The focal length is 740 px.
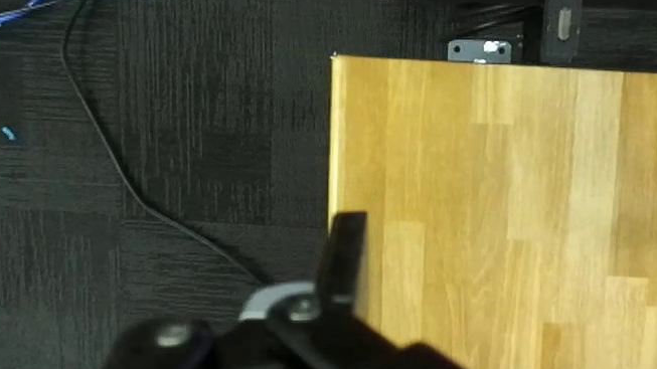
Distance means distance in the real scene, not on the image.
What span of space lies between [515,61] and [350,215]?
1.189 ft

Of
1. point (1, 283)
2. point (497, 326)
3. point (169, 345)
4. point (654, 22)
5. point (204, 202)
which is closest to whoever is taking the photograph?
point (169, 345)

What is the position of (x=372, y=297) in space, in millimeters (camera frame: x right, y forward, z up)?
(31, 512, -77)

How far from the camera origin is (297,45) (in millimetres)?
1250

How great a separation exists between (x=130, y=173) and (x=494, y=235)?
0.99 m

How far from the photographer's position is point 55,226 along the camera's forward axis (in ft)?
4.63

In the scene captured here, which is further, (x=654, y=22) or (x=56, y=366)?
(x=56, y=366)

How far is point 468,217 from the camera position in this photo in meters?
0.48

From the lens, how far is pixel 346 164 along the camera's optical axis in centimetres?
49.6

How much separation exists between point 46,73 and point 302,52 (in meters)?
0.45

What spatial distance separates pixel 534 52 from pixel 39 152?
1.12 m

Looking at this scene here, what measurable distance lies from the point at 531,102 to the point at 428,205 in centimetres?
9.7

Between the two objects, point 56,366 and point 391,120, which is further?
point 56,366

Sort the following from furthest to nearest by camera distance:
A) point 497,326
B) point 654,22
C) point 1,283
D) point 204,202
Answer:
point 1,283 → point 204,202 → point 497,326 → point 654,22

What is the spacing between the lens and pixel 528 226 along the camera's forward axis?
0.48m

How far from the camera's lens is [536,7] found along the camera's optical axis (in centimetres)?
44.2

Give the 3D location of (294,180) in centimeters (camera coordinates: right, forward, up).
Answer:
(-5.6, 130.0, 0.8)

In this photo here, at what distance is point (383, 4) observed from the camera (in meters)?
1.20

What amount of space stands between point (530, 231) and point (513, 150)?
0.06 m

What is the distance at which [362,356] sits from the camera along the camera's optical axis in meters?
0.10

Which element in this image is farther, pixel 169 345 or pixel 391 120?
pixel 391 120

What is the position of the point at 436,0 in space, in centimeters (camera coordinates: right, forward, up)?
(6.7, 45.0, 11.5)

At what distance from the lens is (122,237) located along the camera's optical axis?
1.39 meters
